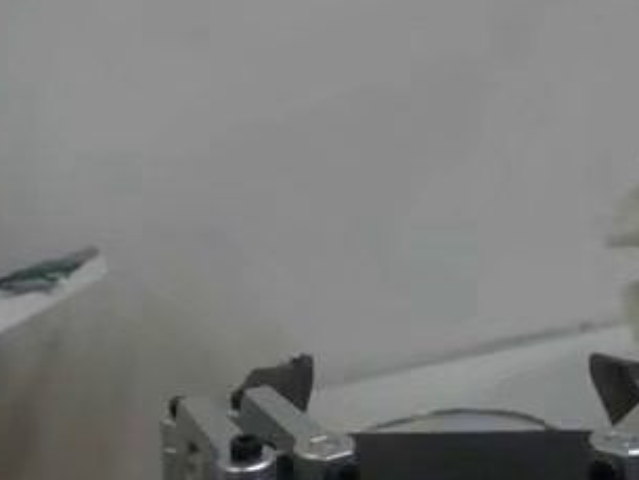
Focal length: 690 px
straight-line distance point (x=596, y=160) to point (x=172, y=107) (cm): 44.4
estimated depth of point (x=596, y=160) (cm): 65.8
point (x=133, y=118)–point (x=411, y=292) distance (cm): 35.1
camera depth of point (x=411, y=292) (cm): 73.7
